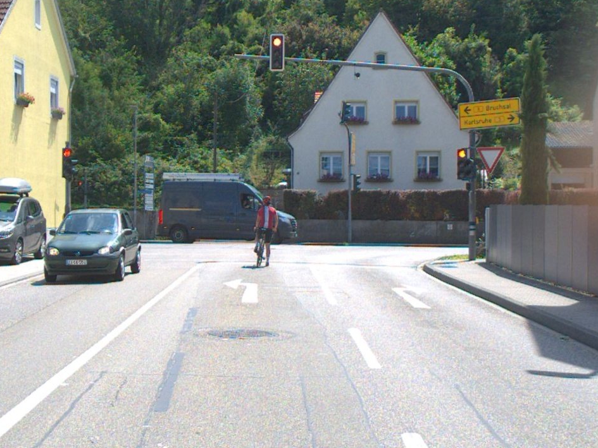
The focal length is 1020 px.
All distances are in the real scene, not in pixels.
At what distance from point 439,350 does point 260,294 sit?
6247mm

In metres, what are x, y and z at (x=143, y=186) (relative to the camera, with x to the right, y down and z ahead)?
(-8.38, -1.95, 54.61)

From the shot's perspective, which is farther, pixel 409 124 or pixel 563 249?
pixel 409 124

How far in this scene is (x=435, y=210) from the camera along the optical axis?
1982 inches

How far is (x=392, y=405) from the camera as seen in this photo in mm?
8316

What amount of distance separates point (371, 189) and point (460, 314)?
3534 cm

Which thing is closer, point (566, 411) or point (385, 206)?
point (566, 411)

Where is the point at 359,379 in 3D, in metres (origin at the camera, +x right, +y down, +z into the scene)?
(0.54, 1.36, 9.47)

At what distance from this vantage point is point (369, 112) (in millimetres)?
56012

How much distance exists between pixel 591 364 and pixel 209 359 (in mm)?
3990

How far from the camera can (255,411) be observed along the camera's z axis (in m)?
7.91

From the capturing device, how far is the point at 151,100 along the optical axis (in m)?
77.8

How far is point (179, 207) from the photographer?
43476mm

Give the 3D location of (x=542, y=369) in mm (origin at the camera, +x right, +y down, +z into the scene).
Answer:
(2402, 1379, 10483)

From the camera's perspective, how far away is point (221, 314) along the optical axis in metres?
14.3

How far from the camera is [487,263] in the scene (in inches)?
1053

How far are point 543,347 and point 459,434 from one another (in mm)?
5146

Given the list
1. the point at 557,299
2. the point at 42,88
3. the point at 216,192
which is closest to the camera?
the point at 557,299

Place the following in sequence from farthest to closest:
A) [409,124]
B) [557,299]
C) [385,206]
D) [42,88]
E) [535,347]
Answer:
1. [409,124]
2. [385,206]
3. [42,88]
4. [557,299]
5. [535,347]

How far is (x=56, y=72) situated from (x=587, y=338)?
2713cm

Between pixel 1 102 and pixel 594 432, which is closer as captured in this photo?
pixel 594 432

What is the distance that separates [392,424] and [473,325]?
680 centimetres

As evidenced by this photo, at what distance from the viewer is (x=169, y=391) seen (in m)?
8.58
